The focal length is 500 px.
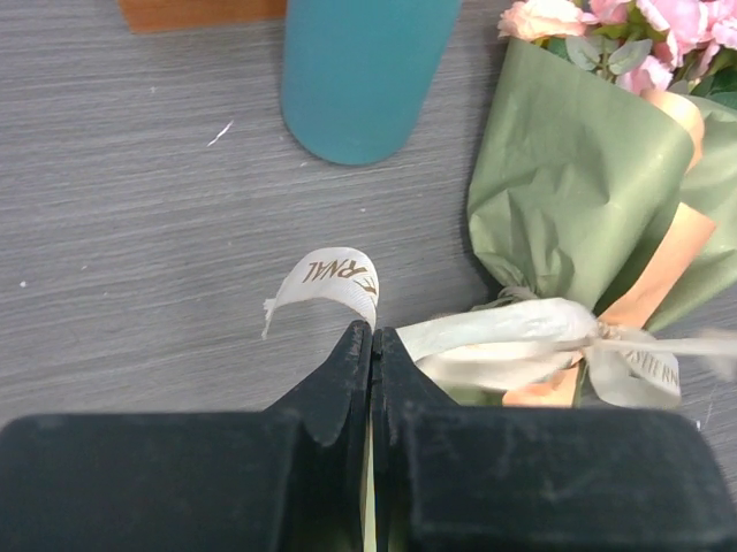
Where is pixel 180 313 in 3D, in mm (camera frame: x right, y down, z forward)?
(-123, 24, 327)

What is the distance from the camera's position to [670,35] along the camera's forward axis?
305mm

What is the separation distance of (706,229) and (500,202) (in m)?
0.122

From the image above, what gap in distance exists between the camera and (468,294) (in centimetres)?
36.3

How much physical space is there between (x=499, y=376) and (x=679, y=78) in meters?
0.240

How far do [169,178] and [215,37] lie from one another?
11.3cm

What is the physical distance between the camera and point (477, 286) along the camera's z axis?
365 mm

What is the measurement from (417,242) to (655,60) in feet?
0.648

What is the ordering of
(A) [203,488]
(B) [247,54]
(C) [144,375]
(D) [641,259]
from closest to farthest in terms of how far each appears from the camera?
(A) [203,488] → (D) [641,259] → (C) [144,375] → (B) [247,54]

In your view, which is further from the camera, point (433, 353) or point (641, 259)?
point (641, 259)

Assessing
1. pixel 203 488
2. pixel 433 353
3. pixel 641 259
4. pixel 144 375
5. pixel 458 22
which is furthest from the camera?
pixel 458 22

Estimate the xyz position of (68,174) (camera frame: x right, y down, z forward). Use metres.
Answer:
(-0.198, -0.067, 0.330)

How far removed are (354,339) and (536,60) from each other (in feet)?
0.942

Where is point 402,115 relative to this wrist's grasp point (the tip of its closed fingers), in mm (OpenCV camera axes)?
(21, -119, 160)

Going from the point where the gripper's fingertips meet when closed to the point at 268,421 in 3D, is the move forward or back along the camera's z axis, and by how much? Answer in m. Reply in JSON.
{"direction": "back", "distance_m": 0.114}

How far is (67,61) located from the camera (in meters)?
0.343

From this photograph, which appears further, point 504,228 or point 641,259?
point 504,228

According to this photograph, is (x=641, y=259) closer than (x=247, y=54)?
Yes

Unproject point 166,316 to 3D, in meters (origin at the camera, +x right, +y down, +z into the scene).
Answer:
(-0.131, 0.027, 0.325)

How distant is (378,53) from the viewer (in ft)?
0.798

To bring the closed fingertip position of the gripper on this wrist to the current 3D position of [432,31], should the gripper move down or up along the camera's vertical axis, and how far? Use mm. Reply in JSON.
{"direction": "up", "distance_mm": 138}

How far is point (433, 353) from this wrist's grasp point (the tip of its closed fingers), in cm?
12.5

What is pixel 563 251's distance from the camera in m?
0.299

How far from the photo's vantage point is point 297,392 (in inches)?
3.72

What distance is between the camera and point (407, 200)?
0.367 m

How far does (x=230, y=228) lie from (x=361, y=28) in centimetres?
16.6

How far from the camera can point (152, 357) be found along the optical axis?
0.319m
